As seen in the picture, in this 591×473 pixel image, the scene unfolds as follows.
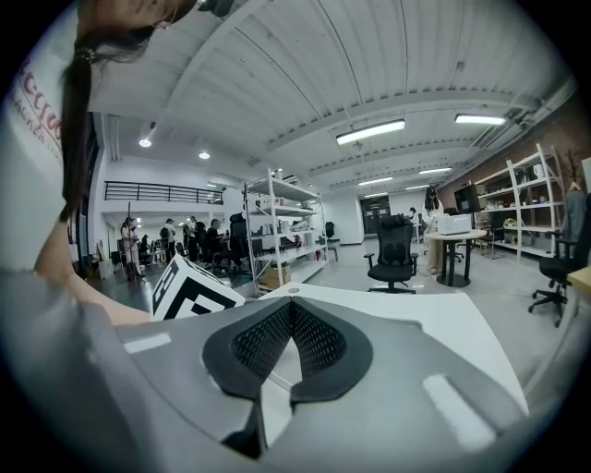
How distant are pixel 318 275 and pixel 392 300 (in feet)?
6.40

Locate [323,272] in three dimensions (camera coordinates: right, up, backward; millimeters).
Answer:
(457, -666, -2265)

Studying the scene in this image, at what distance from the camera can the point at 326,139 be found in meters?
2.03

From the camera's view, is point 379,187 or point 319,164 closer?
point 319,164

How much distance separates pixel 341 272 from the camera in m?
2.22

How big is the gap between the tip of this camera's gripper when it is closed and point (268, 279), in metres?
1.59

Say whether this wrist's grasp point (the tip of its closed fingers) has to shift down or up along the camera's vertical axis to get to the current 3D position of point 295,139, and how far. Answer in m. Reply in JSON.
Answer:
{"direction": "up", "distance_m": 1.345}

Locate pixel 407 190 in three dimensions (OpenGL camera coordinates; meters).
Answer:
(3.489, 1.335, -3.596)

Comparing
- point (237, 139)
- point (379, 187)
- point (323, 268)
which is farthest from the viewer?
point (379, 187)

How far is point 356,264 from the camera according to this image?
2467mm

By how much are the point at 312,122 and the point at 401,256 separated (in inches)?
76.72

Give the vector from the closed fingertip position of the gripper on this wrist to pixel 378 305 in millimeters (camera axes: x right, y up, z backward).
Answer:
(213, -129, -193)

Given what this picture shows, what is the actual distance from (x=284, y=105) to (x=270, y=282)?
6.745 ft

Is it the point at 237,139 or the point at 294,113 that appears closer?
the point at 294,113

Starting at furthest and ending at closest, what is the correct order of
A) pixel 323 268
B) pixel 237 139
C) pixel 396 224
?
pixel 323 268, pixel 237 139, pixel 396 224

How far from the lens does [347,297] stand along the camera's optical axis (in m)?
0.37

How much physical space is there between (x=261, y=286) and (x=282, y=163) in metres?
2.13

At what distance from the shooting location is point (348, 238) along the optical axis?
419.1 cm

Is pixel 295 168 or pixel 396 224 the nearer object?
pixel 396 224

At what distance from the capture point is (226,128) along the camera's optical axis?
1452 millimetres

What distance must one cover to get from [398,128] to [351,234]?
126.30 inches

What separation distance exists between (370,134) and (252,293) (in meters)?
2.53

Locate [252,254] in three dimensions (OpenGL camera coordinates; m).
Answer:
(-0.548, -0.265, -1.690)

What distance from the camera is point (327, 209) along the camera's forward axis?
4458 mm

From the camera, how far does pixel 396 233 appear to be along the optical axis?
124.5 cm

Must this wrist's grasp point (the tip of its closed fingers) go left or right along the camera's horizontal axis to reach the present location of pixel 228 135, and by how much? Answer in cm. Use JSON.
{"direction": "left", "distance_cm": 93.1}

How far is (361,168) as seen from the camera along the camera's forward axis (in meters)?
3.27
